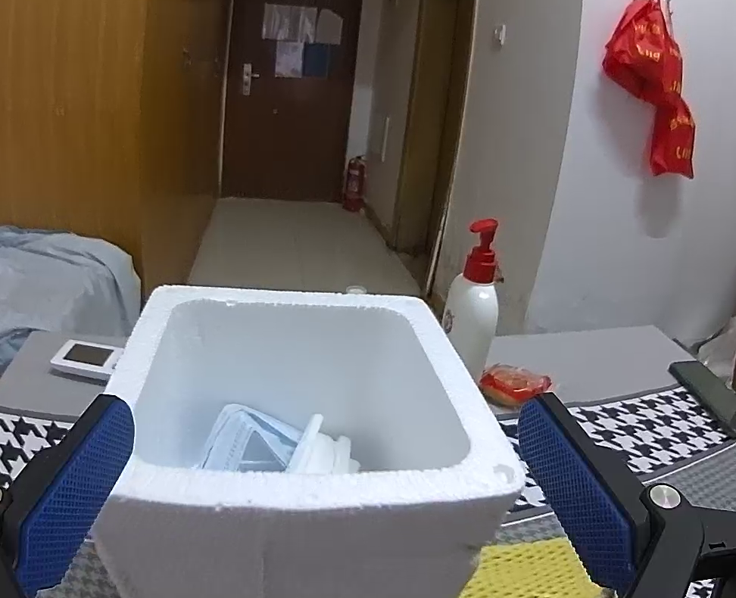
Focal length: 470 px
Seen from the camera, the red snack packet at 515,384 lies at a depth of 18.9 inches.
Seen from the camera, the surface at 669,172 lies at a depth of 52.7 inches.
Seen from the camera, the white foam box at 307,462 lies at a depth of 10.7 inches.
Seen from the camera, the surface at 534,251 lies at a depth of 59.4 inches.
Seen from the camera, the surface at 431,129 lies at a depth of 106.6 inches.
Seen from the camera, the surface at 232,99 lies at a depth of 133.0 inches.
